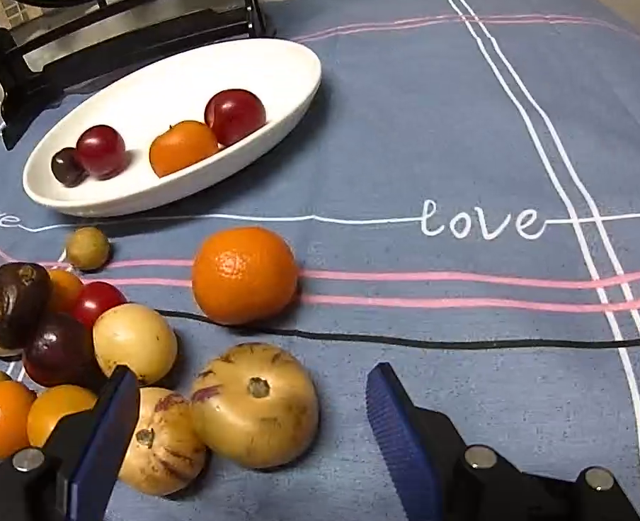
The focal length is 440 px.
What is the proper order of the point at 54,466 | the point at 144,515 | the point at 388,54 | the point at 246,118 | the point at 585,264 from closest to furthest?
the point at 54,466 → the point at 144,515 → the point at 585,264 → the point at 246,118 → the point at 388,54

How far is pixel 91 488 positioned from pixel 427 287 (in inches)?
6.13

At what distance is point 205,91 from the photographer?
0.373m

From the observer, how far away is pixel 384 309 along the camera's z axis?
187 millimetres

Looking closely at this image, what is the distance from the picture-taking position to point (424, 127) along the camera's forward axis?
0.270 meters

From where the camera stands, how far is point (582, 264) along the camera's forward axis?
17.8 centimetres

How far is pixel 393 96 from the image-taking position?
0.994 ft

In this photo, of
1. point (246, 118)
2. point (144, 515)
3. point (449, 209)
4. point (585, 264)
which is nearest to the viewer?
point (144, 515)

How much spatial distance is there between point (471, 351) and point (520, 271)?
0.157 feet

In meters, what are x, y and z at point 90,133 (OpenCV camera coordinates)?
(-0.168, -0.096, 0.281)

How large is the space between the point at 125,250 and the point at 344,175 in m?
0.140

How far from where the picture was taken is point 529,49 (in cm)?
31.4

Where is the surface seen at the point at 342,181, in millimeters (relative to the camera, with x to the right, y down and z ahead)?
(13, -45, 250)

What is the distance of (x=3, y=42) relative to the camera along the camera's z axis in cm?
40.8

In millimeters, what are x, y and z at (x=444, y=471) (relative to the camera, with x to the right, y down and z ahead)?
(26, 41, 76)

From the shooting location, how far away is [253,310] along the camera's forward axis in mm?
175

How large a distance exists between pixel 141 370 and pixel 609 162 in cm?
27.1

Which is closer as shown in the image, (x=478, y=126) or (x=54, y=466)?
(x=54, y=466)

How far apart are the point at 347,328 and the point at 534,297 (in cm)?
8.4

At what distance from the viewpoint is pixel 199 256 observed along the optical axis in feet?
0.590

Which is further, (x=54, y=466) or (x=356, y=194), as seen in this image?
(x=356, y=194)

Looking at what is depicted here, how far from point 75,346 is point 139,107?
0.297 meters

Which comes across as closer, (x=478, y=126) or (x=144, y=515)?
(x=144, y=515)
